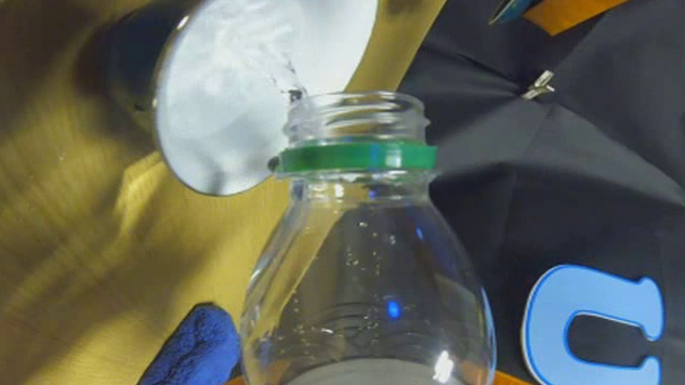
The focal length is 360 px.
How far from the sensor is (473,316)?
0.07m

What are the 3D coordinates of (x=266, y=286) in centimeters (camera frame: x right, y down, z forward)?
(-1.8, 2.4, 7.6)

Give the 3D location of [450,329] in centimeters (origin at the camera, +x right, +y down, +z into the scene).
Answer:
(2.4, 3.4, 6.8)

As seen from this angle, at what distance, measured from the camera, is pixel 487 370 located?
2.73 inches

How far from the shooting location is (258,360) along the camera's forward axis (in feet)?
0.24

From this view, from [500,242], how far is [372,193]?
1.384 feet

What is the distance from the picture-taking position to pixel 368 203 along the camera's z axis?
7.5 cm

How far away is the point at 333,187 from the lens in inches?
2.96

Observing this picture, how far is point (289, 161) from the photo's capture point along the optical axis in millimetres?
77

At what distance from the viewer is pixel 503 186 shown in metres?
0.47

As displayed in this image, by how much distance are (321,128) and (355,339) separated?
0.177 ft

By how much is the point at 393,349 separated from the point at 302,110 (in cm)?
6.6

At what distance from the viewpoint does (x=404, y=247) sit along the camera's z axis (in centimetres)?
7.3

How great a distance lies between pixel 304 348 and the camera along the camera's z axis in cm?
6.9

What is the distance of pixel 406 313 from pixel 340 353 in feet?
0.06

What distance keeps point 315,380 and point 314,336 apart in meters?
0.01

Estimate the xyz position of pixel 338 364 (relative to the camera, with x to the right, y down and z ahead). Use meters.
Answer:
(-0.002, 0.042, 0.067)

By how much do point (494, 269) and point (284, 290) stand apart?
41.5 cm
